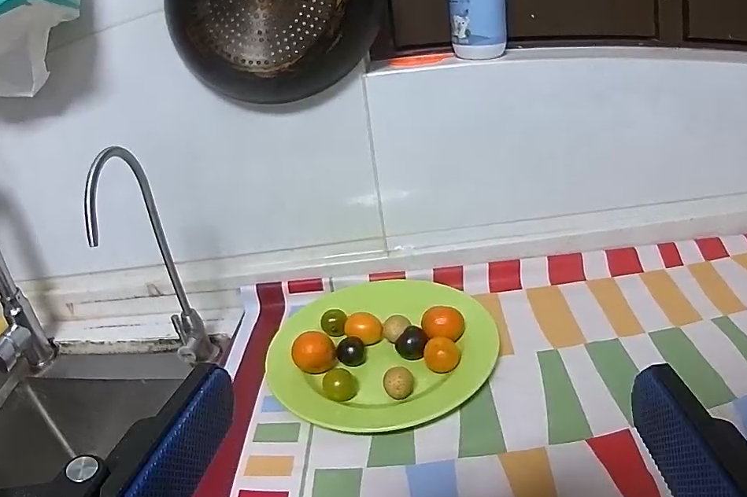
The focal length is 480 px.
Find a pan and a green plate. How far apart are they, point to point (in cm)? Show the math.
Pan: pixel (287, 20), depth ≈ 40.0 cm
Green plate: pixel (370, 414), depth ≈ 36.7 cm
Offset across the image ≈ 35.0 cm
Depth offset = 40.0 - 36.7 = 3.3 cm
Total distance = √(offset across the image² + depth offset²) = √(35.0² + 3.3²) = 35.2 cm
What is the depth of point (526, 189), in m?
0.54
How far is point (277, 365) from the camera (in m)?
0.42
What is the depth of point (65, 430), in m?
0.39
